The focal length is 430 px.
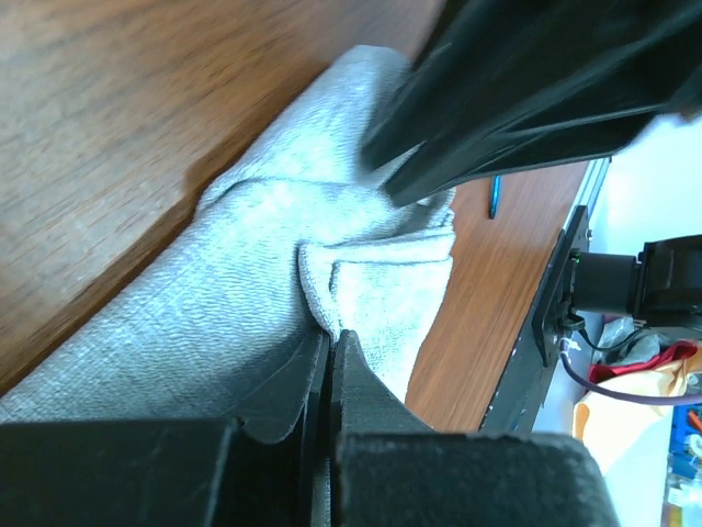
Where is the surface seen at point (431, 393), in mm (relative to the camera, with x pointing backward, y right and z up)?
(-245, 42, -72)

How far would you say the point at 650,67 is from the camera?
0.110m

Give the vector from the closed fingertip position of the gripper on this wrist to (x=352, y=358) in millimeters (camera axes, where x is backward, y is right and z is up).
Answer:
(37, 7, 1)

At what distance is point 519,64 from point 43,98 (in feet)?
0.338

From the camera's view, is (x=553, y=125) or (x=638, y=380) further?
(x=638, y=380)

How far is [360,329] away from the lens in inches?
6.05

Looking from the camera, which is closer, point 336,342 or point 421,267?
point 336,342

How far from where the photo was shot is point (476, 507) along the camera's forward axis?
0.030 meters

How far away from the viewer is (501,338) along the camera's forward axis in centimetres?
33.8

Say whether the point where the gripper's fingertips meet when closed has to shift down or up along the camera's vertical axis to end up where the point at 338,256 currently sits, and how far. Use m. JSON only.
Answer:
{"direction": "up", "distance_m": 0.028}

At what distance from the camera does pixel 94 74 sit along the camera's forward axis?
9.3 cm

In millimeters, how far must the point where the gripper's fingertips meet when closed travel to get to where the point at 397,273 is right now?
34

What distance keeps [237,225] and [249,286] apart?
1.7 cm

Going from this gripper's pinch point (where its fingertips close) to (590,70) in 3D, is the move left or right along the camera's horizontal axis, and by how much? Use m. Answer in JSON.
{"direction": "right", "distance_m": 0.057}

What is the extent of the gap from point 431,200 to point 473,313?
13.1 centimetres

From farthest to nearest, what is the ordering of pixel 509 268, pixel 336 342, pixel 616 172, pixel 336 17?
pixel 616 172 → pixel 509 268 → pixel 336 17 → pixel 336 342

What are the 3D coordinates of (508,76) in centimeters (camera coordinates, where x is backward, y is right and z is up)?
(-10.0, 3.6, 4.5)

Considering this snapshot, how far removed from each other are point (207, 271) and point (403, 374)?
91mm

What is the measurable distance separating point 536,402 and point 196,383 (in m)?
0.402

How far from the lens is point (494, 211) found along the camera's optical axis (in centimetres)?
28.9

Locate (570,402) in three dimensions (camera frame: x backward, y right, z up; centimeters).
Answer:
(-58.9, 29.6, -18.8)

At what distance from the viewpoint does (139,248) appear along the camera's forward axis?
0.344ft

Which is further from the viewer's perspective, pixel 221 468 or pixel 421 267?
pixel 421 267

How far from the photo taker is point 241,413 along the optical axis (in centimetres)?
7.7

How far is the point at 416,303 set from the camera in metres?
0.169

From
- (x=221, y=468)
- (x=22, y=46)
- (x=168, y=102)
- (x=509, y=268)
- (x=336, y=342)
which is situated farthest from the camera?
(x=509, y=268)
